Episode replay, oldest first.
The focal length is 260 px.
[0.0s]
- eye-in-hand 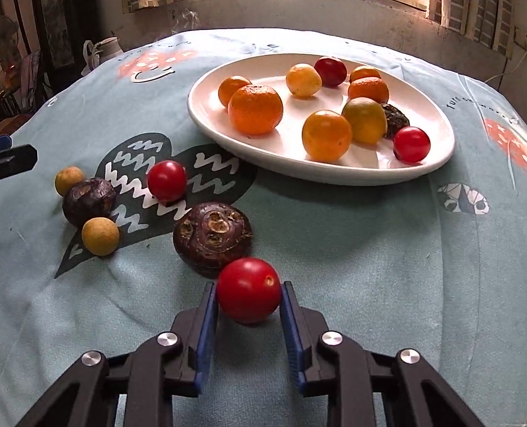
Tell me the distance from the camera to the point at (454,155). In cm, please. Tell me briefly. Around 19.1 centimeters.
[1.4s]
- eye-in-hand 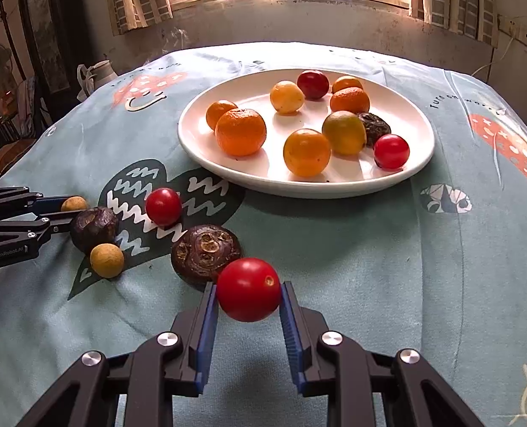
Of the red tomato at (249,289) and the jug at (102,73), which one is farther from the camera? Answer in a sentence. The jug is further away.
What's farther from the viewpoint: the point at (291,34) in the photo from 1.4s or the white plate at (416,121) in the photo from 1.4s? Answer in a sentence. The point at (291,34) in the photo from 1.4s is deeper.
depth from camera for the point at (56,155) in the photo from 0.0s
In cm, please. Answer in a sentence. It's roughly 22.3 centimeters from the lens.
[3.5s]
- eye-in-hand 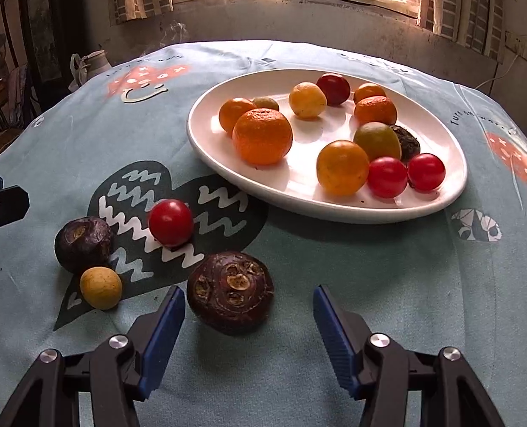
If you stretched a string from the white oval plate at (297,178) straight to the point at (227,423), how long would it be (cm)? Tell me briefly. Approximately 16.4 centimeters.
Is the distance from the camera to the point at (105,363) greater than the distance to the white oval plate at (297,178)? No.
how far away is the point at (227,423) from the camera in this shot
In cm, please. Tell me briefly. 9.1 centimeters, roughly.
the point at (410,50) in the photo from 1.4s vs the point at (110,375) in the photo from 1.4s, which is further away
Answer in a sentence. The point at (410,50) in the photo from 1.4s, it's more distant.
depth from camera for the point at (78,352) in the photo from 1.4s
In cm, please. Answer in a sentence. It's 12.4 centimeters away.
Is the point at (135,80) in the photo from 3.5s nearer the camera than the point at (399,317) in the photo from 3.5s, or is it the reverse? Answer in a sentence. The nearer one is the point at (399,317) in the photo from 3.5s.
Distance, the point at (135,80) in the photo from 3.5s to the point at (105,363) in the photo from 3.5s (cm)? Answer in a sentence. The distance is about 42.1 centimeters.
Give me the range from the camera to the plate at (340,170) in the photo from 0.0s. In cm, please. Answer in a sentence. The plate at (340,170) in the photo from 0.0s sits about 14.2 centimeters away.
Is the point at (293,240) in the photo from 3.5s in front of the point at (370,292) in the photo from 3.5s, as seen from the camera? No.
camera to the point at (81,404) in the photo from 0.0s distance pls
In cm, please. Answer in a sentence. It's about 4.0 centimeters away.
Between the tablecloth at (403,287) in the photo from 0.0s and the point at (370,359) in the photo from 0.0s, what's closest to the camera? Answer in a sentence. Pretty sure it's the point at (370,359) in the photo from 0.0s.
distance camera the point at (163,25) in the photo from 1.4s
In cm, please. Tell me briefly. Depth: 96.9 centimeters.
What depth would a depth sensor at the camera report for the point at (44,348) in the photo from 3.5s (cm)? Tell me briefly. About 10.4 centimeters.
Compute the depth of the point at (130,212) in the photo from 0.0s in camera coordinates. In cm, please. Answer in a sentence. I'd say 17.4 centimeters.
